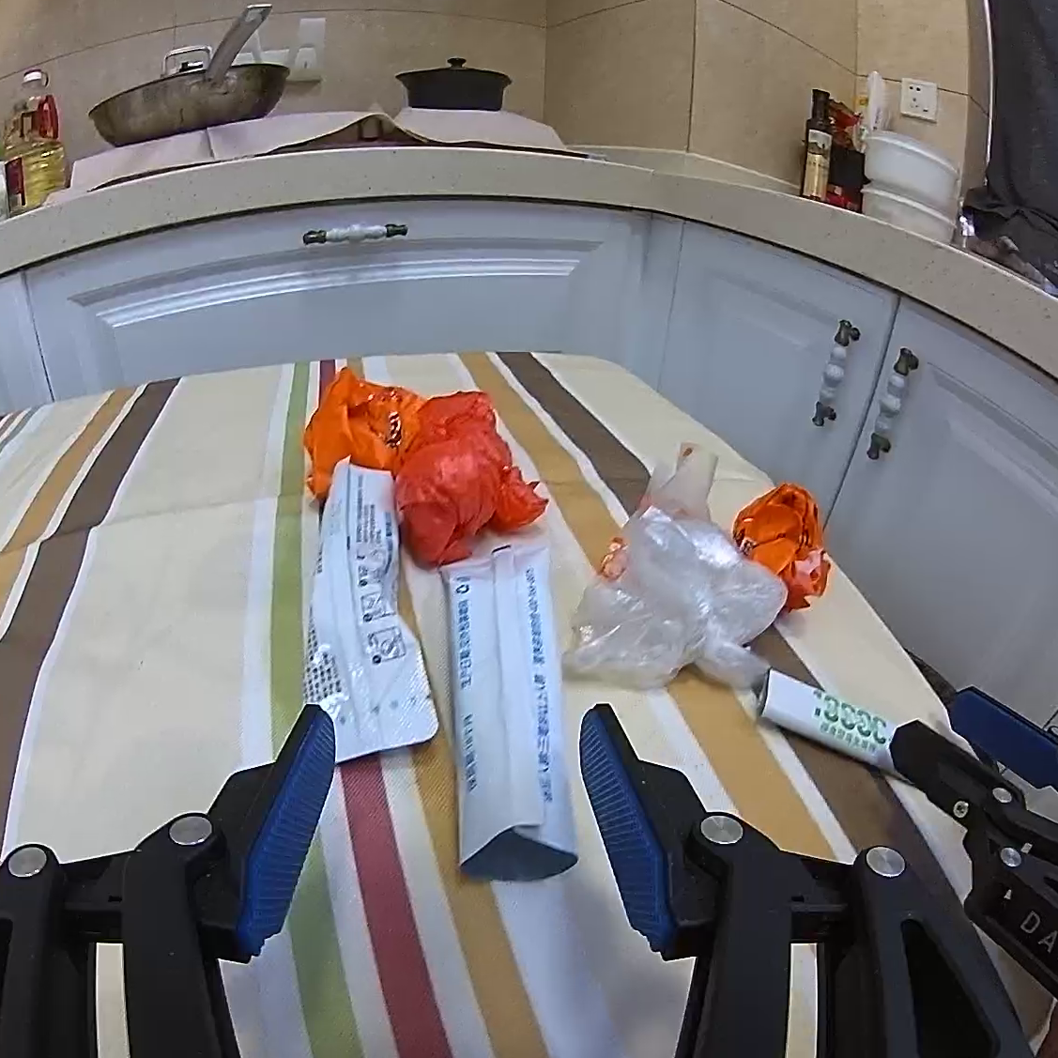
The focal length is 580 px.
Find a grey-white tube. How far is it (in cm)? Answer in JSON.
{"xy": [510, 712], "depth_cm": 14.3}
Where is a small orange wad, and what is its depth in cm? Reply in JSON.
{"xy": [787, 533], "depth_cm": 20.5}
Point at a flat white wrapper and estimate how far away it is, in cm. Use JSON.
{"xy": [364, 627], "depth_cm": 16.9}
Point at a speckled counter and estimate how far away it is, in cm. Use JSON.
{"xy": [552, 176], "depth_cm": 57.6}
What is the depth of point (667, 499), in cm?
21.1
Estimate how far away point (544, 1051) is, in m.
0.098
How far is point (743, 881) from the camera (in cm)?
6.5
